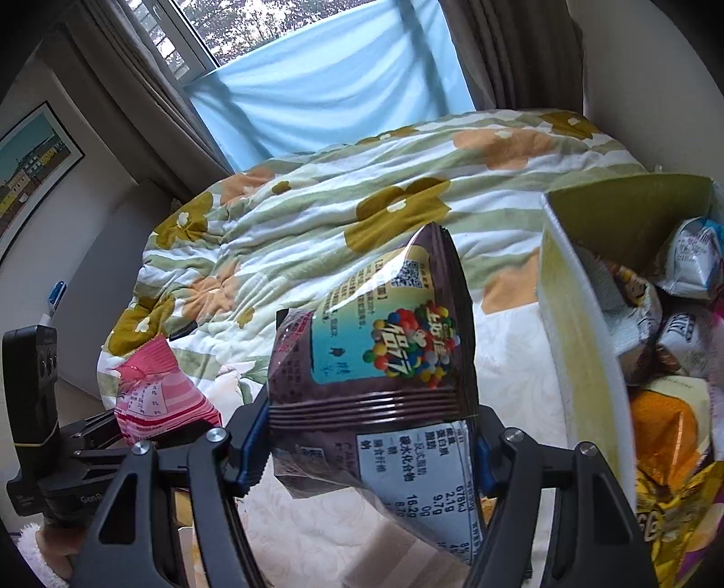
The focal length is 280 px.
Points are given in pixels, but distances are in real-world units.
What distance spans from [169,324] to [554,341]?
964 millimetres

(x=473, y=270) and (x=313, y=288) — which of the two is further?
(x=313, y=288)

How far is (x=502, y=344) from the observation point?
23.3 cm

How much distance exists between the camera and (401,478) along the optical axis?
73mm

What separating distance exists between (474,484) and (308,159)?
118.9cm

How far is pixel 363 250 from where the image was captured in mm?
625

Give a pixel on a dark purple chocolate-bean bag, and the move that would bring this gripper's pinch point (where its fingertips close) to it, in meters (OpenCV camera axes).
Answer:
(376, 361), offset (0.003, -0.020, -0.044)

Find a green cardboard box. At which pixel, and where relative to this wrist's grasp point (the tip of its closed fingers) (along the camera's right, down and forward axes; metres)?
[584, 317], offset (0.119, -0.031, -0.013)

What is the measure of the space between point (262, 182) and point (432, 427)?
3.767 feet

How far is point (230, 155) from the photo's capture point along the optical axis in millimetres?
1216

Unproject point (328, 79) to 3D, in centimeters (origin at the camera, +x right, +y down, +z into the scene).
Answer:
(-16.2, -103.7, 93.8)

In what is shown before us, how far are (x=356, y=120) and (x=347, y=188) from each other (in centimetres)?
65.0

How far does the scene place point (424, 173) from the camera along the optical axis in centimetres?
66.5

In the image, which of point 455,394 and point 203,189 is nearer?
point 455,394

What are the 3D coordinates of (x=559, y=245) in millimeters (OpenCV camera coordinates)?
(117, -37, 133)

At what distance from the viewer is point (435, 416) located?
0.08 m

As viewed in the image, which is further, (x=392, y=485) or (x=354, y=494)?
(x=354, y=494)

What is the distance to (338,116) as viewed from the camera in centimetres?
109.7

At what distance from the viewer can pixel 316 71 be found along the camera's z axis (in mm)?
898
